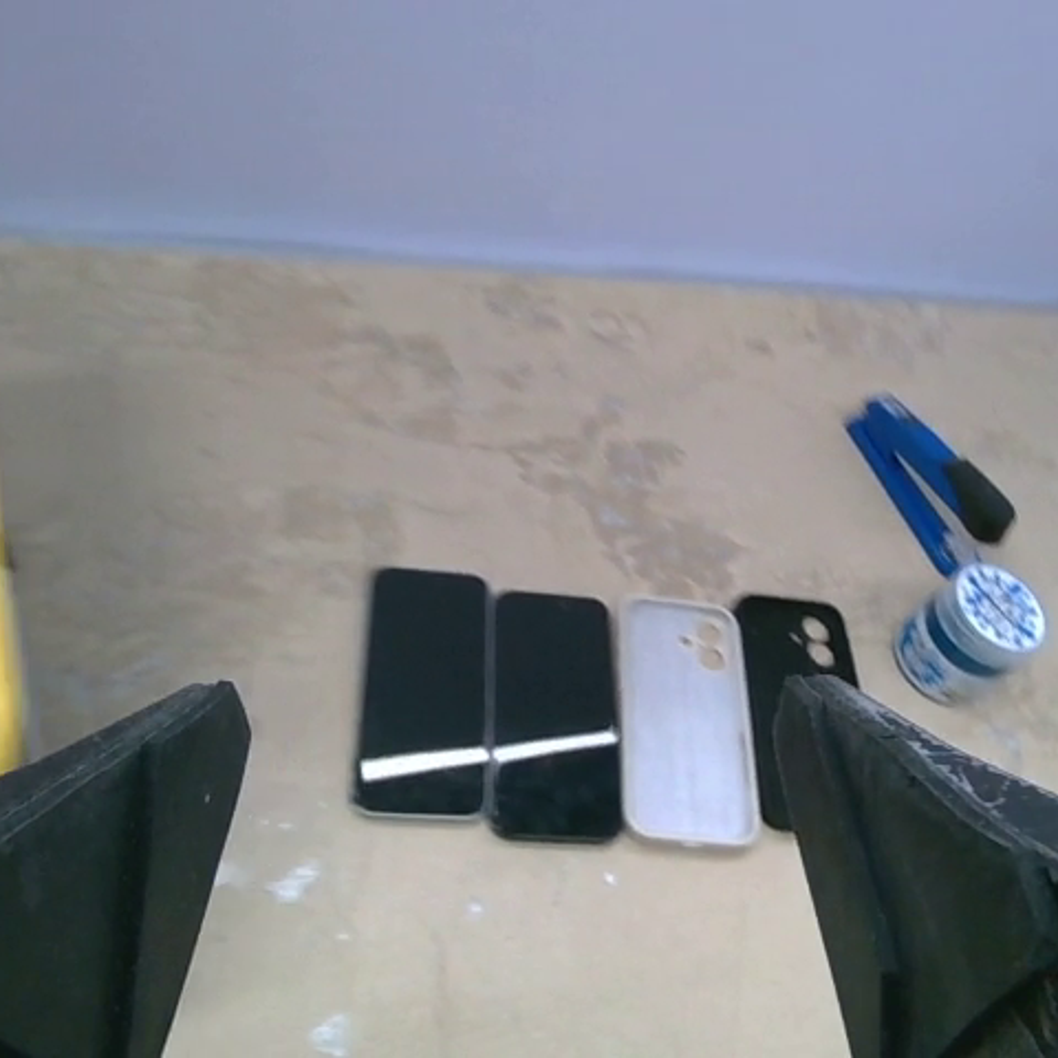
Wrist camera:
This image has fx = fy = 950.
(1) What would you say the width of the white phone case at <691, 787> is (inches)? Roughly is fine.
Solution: It measures about 3 inches.
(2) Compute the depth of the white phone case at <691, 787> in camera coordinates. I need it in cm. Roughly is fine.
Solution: Somewhere near 52 centimetres.
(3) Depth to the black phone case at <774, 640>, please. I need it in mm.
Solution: 593 millimetres or so.
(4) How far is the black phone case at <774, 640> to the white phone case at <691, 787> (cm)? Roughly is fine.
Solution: I get 12 centimetres.
